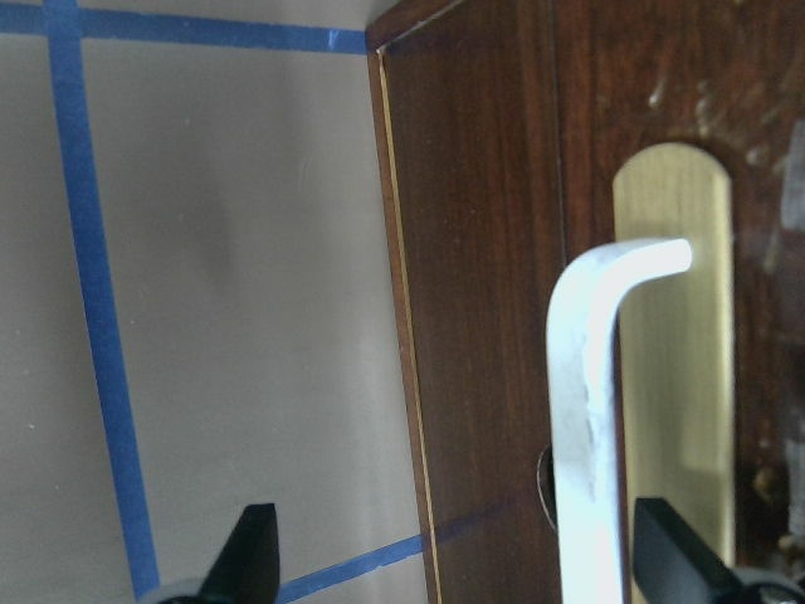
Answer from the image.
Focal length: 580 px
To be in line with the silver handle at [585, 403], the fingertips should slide 2.5cm to the right.
